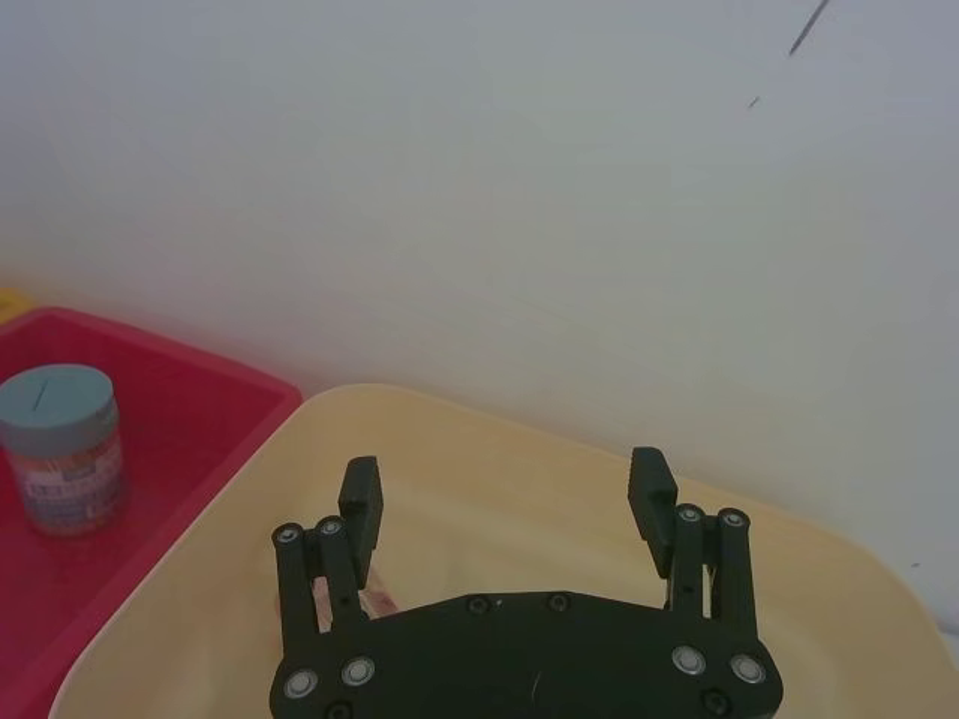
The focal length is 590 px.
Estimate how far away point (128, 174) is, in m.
0.354
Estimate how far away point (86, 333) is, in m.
0.342
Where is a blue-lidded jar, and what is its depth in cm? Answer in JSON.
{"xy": [57, 408], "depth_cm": 26.6}
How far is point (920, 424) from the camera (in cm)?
32.7
